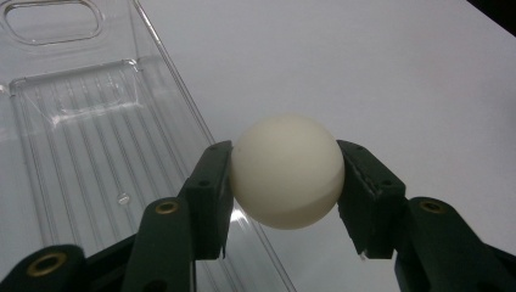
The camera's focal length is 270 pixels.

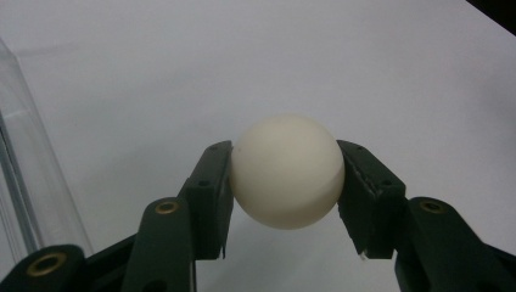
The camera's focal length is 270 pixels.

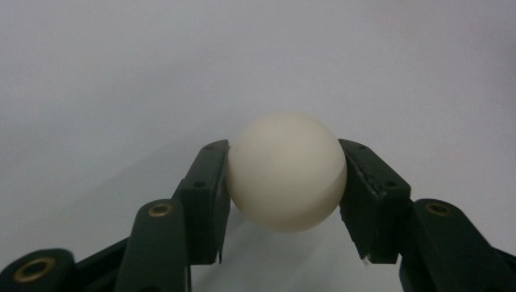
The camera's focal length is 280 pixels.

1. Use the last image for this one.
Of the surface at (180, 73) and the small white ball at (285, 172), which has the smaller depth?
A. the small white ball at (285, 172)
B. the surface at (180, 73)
A
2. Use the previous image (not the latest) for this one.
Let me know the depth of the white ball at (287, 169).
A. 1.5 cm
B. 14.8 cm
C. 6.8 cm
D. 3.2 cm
C
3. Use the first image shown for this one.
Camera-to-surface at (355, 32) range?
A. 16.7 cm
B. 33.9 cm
B
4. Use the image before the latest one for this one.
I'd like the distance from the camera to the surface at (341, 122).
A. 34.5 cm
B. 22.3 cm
B
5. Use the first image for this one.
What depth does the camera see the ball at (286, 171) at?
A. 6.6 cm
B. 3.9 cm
A
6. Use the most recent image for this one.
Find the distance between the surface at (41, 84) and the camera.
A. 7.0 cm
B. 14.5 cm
B
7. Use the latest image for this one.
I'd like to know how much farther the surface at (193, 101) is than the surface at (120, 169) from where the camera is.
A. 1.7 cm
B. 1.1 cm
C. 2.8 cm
C
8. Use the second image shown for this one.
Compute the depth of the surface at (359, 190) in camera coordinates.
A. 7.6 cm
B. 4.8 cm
A
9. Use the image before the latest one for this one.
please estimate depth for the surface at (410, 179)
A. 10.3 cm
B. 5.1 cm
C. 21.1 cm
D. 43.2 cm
C
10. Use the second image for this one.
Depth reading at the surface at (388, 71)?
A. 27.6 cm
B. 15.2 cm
A
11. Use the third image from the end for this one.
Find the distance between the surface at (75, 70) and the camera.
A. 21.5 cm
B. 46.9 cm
A
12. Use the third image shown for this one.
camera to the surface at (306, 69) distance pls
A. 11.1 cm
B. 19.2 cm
B
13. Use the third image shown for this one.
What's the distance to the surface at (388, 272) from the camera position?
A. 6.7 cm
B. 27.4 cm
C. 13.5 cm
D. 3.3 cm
C
